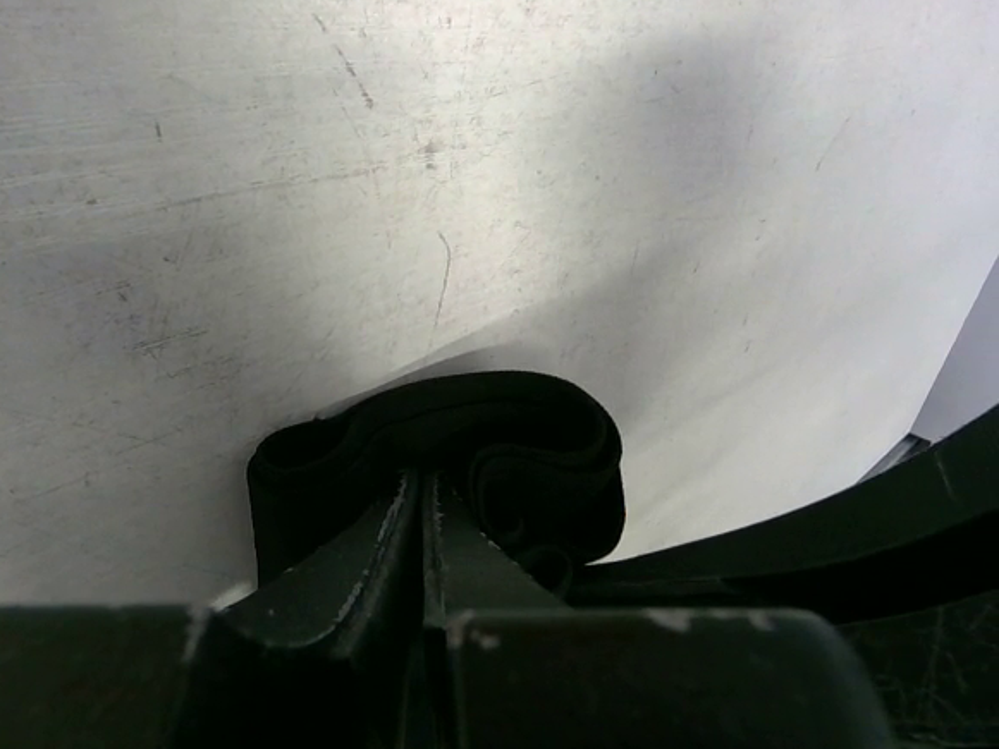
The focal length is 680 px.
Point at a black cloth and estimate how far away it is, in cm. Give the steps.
Location: (527, 447)
Endpoints: (248, 483), (617, 465)
Span in pixels = sqrt((617 - 248)**2 + (483 - 465)**2) = 369 px
Real span ~ 7.8 cm
Depth = focal length * real span / span in pixels = 680 * 7.8 / 369 = 14.4 cm
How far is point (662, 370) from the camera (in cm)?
22.2
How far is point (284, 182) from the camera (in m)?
0.106
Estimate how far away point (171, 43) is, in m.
0.087
